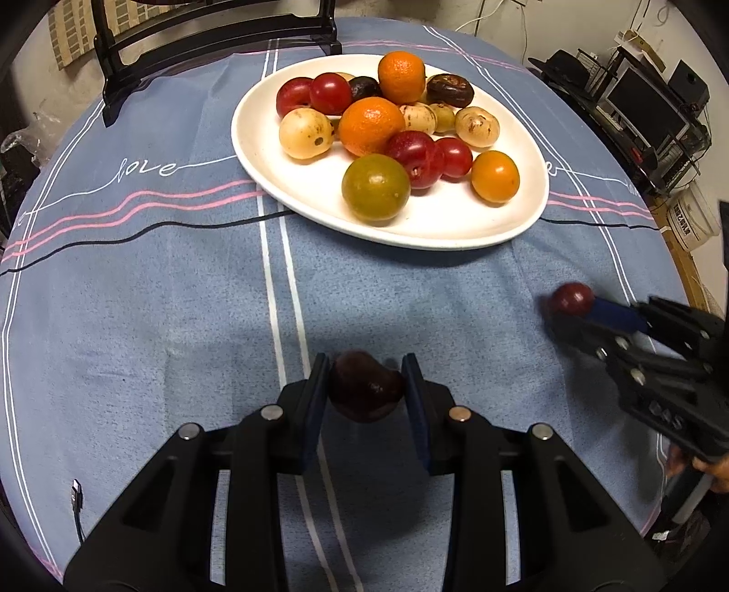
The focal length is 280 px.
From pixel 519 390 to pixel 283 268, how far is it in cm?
15.5

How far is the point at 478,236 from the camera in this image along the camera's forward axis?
0.146 m

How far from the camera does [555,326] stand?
140mm

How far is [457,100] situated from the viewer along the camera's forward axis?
0.613 feet

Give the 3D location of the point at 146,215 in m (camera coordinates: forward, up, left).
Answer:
(0.150, 0.052, 0.155)

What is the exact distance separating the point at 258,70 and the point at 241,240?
0.273 meters

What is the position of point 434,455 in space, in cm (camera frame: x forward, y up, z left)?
(6.5, -4.5, -1.9)

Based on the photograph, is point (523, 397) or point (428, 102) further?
point (428, 102)

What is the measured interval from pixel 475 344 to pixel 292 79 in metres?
0.226

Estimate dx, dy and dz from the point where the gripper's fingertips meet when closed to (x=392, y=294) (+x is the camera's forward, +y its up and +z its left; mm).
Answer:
(26, 32, -16)

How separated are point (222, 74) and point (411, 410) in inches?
15.95

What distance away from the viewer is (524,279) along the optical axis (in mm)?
170

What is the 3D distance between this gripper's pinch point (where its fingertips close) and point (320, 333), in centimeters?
2.8

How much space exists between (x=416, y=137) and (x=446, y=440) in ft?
0.524

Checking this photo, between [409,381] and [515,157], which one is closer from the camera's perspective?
[409,381]

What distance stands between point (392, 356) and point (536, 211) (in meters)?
0.134

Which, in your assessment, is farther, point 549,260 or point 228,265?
point 549,260

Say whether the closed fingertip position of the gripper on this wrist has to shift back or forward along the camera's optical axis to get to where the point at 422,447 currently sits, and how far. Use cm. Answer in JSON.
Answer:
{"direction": "back", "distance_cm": 5.7}

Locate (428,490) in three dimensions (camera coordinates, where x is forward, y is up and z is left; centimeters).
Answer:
(11.2, -10.2, -3.2)

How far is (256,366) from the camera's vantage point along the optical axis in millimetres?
130

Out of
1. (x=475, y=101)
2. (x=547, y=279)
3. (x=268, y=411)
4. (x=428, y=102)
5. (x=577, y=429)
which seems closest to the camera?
(x=268, y=411)

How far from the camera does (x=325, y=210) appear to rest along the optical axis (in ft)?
0.523

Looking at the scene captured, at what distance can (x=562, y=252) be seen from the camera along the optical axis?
0.614 ft

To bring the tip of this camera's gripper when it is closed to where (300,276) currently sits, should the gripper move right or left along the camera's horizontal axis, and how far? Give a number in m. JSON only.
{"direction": "left", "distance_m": 0.035}

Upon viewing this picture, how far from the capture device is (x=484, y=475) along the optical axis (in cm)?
5.2

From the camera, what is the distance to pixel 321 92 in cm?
15.1

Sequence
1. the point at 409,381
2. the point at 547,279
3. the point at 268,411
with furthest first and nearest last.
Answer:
the point at 547,279
the point at 409,381
the point at 268,411
